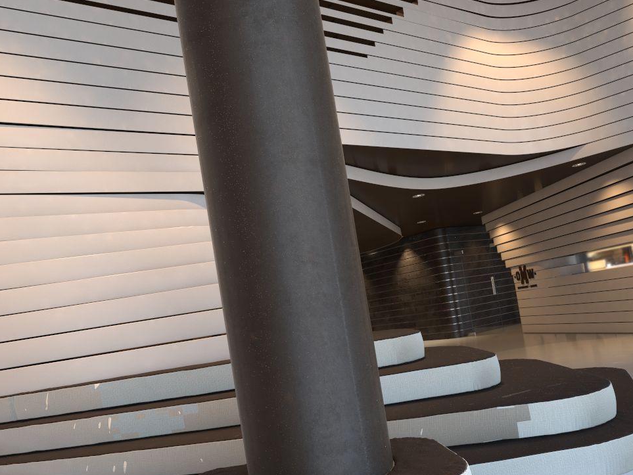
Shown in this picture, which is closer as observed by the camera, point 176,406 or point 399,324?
point 176,406

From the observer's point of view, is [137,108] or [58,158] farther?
[137,108]

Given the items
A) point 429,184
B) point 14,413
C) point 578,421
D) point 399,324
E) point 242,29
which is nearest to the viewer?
point 242,29

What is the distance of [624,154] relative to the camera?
8.49m

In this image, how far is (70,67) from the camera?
4.78 meters

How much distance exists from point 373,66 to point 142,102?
2.95 meters

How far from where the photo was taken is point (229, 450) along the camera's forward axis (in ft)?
9.45

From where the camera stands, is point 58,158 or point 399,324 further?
point 399,324

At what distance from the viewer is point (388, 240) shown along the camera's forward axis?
13.6 metres

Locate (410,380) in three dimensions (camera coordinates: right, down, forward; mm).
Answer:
(515, 782, 3112)

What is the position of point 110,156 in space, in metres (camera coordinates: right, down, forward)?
(-1.69, -0.66, 4.82)

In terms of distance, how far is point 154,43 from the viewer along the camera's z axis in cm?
529

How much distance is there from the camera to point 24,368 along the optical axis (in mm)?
3690

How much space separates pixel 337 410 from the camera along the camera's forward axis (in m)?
1.30

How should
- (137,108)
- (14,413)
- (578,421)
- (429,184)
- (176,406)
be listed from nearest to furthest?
(578,421)
(176,406)
(14,413)
(137,108)
(429,184)

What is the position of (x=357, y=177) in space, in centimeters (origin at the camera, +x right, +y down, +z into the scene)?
(52, -75, 750)

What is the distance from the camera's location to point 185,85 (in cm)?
539

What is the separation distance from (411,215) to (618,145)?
4008 mm

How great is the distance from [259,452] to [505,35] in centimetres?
855

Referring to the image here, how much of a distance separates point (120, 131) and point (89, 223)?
3.04 ft

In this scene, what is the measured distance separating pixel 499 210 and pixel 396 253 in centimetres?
342

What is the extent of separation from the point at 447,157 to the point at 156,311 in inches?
200

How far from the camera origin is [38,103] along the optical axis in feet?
15.0
